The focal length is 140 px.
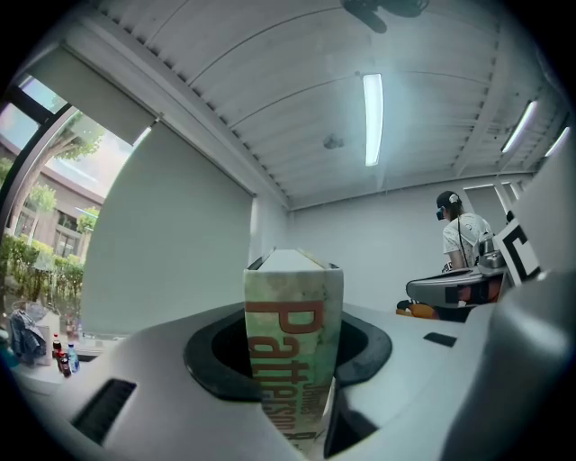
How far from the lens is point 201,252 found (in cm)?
128.1

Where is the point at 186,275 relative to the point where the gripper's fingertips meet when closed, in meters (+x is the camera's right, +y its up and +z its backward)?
(-0.971, -0.367, -0.971)

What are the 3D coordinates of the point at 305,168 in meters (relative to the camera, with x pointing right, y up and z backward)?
(0.301, 1.104, -2.247)

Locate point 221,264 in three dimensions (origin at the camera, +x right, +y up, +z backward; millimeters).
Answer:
(-795, -391, -1509)

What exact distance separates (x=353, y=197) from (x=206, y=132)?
290.4cm

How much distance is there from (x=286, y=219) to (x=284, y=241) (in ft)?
1.873

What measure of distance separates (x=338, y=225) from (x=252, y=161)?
204.9 centimetres

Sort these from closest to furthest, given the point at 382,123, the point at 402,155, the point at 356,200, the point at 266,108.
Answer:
the point at 382,123 → the point at 266,108 → the point at 402,155 → the point at 356,200

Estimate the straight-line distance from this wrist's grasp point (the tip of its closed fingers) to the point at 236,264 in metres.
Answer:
1.805

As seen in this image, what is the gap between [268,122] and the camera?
1.451m

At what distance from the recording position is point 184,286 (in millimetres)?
1037

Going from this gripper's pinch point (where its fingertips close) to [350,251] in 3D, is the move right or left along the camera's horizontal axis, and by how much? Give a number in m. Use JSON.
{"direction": "right", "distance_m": 1.211}

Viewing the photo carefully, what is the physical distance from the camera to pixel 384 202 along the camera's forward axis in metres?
2.512

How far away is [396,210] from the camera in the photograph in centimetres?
237.4

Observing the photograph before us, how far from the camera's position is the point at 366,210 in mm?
2618

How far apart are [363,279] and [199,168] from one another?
10.135ft

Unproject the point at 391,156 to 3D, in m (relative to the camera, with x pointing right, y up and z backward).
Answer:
(1.771, 1.293, -1.818)

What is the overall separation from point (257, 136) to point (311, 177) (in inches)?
48.81

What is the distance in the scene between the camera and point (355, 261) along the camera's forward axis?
2.429 metres

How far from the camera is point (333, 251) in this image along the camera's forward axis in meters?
2.640

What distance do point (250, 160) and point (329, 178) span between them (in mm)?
1499

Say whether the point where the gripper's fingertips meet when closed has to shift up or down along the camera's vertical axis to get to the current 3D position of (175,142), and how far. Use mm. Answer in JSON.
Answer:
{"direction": "up", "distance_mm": 1021}

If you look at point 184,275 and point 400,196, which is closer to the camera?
point 184,275

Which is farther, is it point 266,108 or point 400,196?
point 400,196

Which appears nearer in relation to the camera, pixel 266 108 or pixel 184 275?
pixel 184 275

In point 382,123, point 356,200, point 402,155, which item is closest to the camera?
point 382,123

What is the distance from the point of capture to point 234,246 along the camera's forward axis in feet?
5.763
